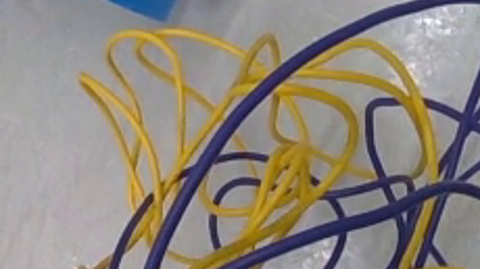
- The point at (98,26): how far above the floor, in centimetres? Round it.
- around 0 centimetres
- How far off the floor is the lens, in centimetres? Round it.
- around 25 centimetres
